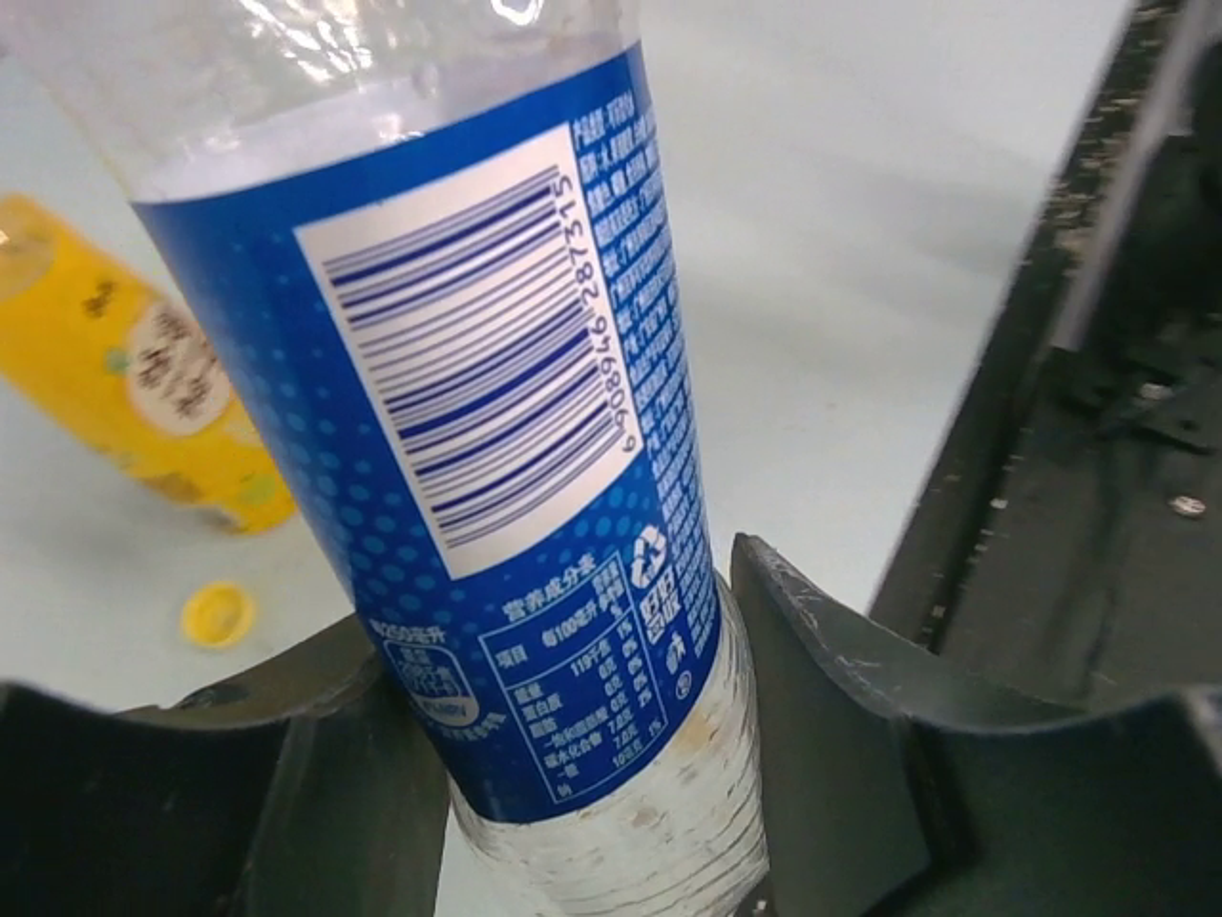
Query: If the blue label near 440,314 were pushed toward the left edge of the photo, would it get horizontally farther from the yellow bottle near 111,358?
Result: No
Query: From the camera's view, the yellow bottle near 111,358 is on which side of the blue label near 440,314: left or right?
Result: Left
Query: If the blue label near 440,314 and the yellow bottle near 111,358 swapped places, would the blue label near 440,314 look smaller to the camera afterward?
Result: Yes
